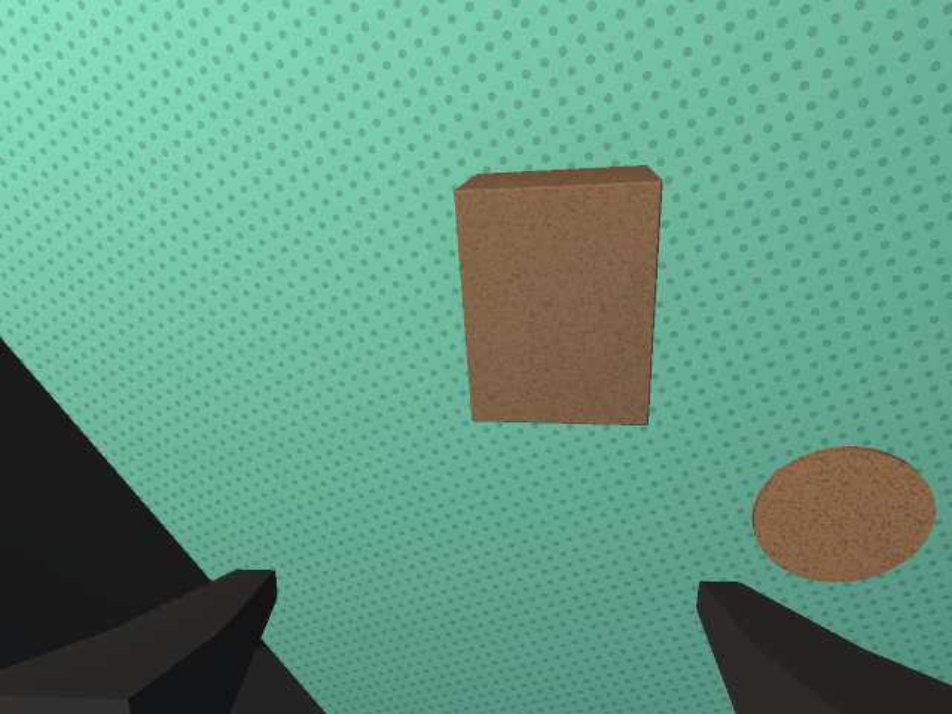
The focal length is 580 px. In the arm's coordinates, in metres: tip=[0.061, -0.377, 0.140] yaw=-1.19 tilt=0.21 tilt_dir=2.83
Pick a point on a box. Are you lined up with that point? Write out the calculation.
Box: pixel (560, 293)
Spot straight below the gripper: (537, 324)
Offset right in the picture ≈ 0.008 m
Offset up in the picture ≈ 0.013 m
Picture right, in the arm's axes = (cos(yaw), sin(yaw)) = (cos(-1.19), sin(-1.19)) = (0.372, -0.928)
Picture up, in the arm's axes = (-sin(yaw), cos(yaw)) = (0.928, 0.372)
Move = offset right × picture right + offset up × picture up = 0.008 × (0.372, -0.928) + 0.013 × (0.928, 0.372) = (0.015, -0.003) m
Target = tip + move = (0.061, -0.377) + (0.015, -0.003) = (0.076, -0.380) m
Length of the move = √(0.015² + (-0.003)²) = 0.015 m
Lined up (within 0.02 m)? 0.015 < 0.02, so yes
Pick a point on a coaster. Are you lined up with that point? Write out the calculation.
Coaster: pixel (844, 513)
Spot straight below the gripper: (537, 324)
Offset right in the picture ≈ 0.161 m
Offset up in the picture ≈ -0.114 m
Picture right, in the arm's axes = (cos(yaw), sin(yaw)) = (cos(-1.19), sin(-1.19)) = (0.372, -0.928)
Picture up, in the arm's axes = (-sin(yaw), cos(yaw)) = (0.928, 0.372)
Move = offset right × picture right + offset up × picture up = 0.161 × (0.372, -0.928) + (-0.114) × (0.928, 0.372) = (-0.046, -0.192) m
Target = tip + move = (0.061, -0.377) + (-0.046, -0.192) = (0.015, -0.569) m
Length of the move = √((-0.046)² + (-0.192)²) = 0.197 m
Lined up (within 0.02 m)? 0.197 ≥ 0.02, so no
